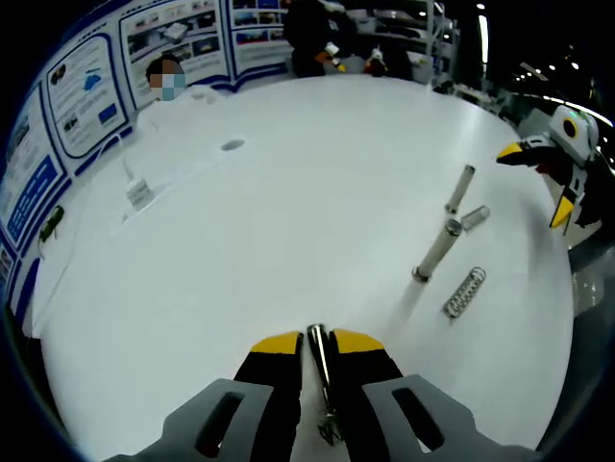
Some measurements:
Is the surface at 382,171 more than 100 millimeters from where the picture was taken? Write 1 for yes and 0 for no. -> 1
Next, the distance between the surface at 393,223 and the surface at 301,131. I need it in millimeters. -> 238 millimeters
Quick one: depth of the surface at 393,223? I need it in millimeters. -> 178 millimeters
